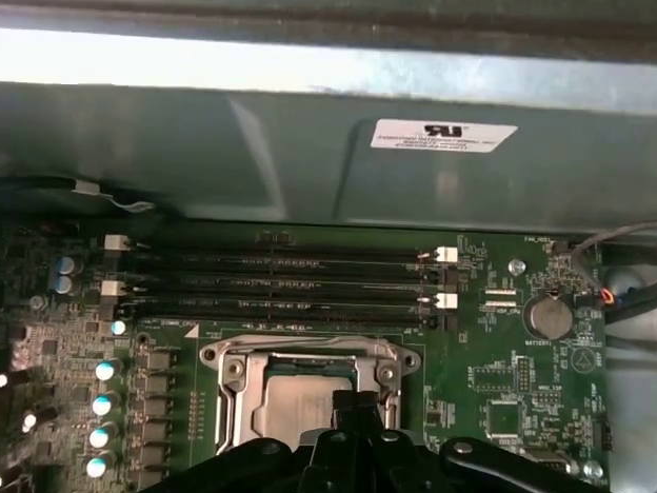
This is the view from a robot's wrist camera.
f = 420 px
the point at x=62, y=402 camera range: 18.9 centimetres
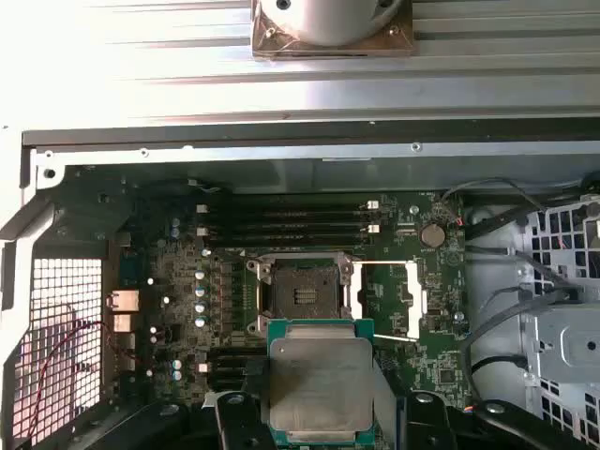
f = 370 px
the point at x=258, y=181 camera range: 30.6 centimetres
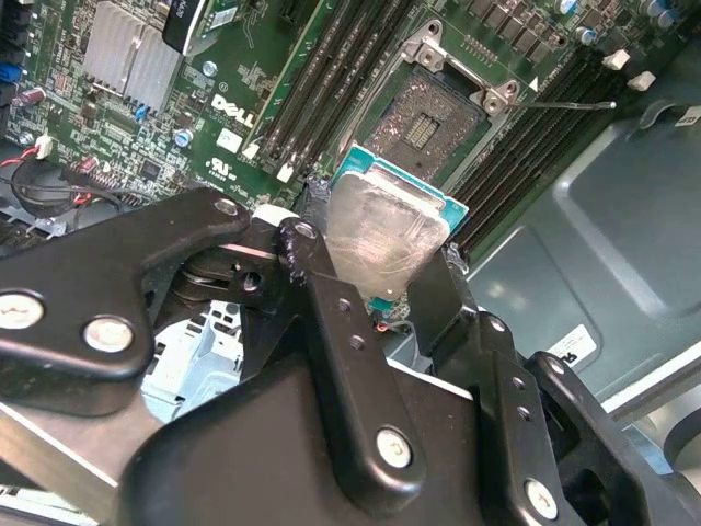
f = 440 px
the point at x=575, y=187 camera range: 26.3 centimetres
